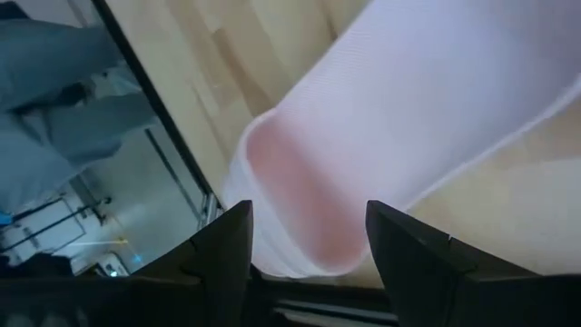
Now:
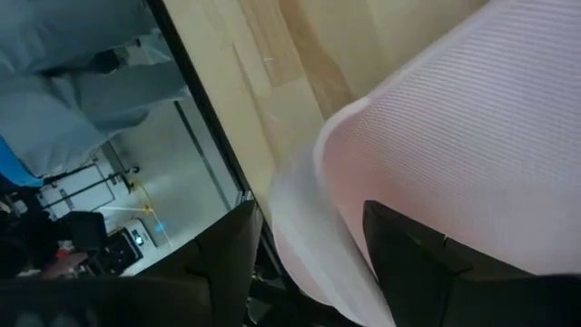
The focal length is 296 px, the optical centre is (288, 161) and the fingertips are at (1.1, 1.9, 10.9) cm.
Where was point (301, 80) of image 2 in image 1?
[240, 100]
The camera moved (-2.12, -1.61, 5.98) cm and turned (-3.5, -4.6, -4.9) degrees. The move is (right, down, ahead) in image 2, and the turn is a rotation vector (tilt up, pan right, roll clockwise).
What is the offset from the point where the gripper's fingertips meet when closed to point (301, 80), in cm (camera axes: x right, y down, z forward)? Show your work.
Match in image 1: (240, 100)
Lens distortion: small
With the camera's turn undone = (240, 100) rotated by (3.5, 4.6, 4.9) degrees = (270, 79)
Shift in x = 270 - 301 = -31 px
Pixels from centre = 270 - 288 = -18 px
Depth = (focal length · move right - pixels from centre · move ahead) / shift = (296 · (-2.12) - (-18) · 5.98) / (-31) = (-627.52 - (-107.64)) / (-31) = -519.88 / (-31) = 16.8 cm
Right of the camera = (x - centre x) · depth / focal length = (301 - 288) · 16.8 / 296 = 0.7 cm
Down from the camera = (y - centre y) · depth / focal length = (80 - 161) · 16.8 / 296 = -4.6 cm
From the fingertips = (right, down, depth) - fingertips = (0.7, -4.6, 16.8) - (1.1, 1.9, 10.9) = (-0.4, -6.5, 5.9) cm
If I closed now, would that point be between the fingertips? no
